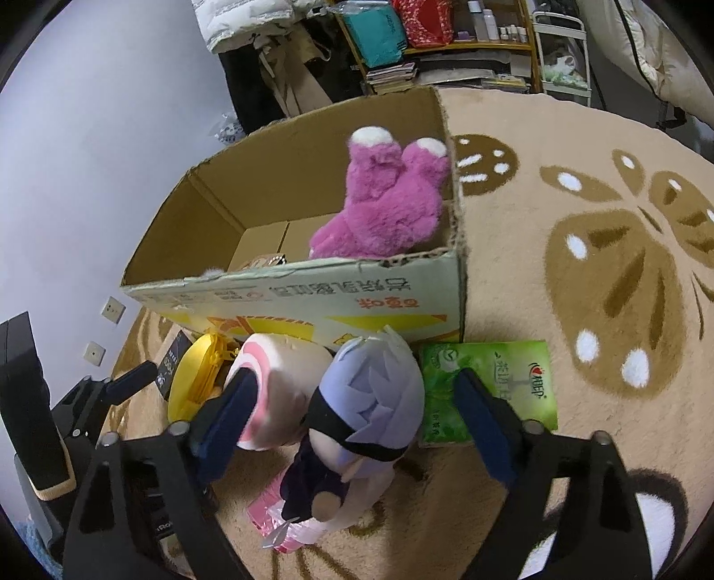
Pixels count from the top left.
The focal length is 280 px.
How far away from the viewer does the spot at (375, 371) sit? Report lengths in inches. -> Approx. 4.0 in.
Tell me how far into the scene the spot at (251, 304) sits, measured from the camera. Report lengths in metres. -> Approx. 0.131 m.
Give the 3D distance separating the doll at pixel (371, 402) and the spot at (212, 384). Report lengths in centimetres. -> Approx. 12.0 cm.
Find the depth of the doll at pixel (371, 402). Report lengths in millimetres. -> Approx. 95 mm.
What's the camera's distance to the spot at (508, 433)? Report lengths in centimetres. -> Approx. 6.3 cm.
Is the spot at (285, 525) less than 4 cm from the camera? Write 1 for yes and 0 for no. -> 0
